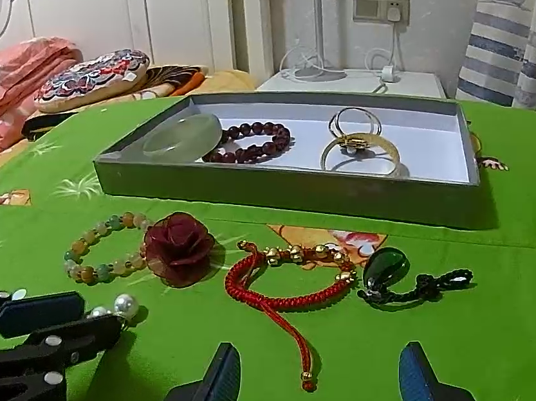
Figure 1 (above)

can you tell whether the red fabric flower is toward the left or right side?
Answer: left
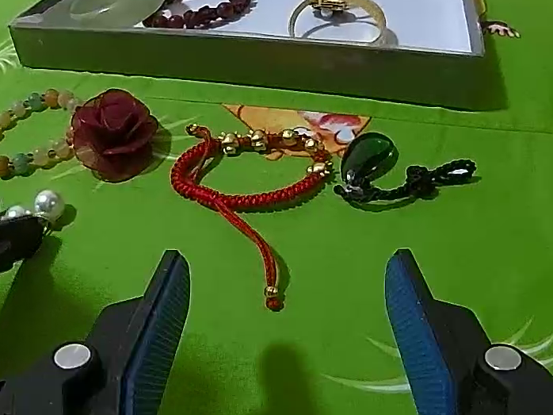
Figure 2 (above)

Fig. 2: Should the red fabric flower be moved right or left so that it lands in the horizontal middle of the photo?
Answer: right
